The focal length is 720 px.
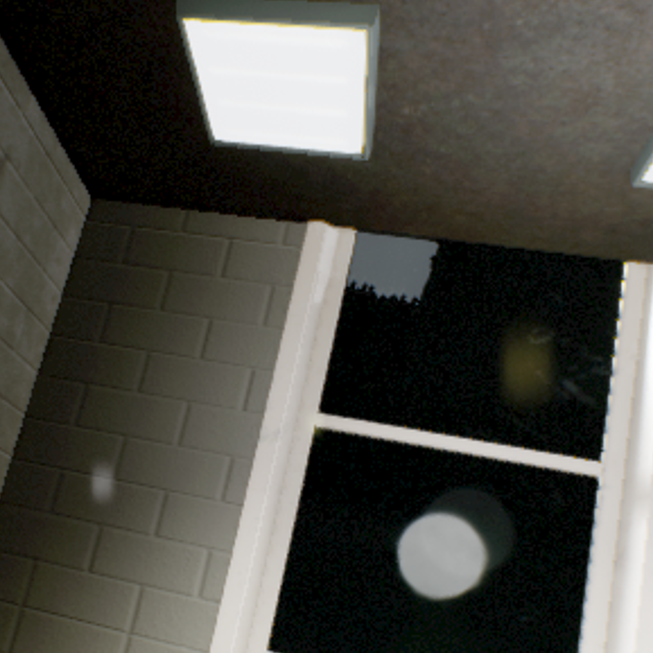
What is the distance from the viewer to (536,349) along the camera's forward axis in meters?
2.81

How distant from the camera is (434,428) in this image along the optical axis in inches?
106

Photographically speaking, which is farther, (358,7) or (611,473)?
(611,473)

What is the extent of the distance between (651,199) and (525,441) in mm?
852

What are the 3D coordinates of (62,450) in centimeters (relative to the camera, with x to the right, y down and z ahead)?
(-97, 46, 249)

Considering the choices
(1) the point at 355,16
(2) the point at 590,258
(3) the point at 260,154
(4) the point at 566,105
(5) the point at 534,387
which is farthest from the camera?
(2) the point at 590,258

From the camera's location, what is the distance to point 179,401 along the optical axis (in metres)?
2.56

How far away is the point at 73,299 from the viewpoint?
275cm

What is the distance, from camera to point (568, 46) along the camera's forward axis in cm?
197

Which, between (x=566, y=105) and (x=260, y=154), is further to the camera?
(x=260, y=154)

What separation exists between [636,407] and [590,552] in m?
0.52

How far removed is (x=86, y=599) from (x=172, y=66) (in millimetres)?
1703

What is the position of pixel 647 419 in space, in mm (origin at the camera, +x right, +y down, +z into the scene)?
(1037, 333, 2545)

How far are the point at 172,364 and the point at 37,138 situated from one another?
2.91 ft

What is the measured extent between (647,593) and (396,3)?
5.88 ft

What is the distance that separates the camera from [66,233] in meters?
2.75

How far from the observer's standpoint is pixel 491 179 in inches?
96.6

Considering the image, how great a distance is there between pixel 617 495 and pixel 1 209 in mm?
2249

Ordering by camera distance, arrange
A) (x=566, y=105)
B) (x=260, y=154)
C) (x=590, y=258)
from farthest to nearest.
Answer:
1. (x=590, y=258)
2. (x=260, y=154)
3. (x=566, y=105)

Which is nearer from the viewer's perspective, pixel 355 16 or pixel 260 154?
pixel 355 16

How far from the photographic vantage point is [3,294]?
233 centimetres

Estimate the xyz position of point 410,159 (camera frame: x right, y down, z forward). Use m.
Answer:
(0.24, -0.49, 2.42)

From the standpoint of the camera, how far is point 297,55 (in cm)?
204
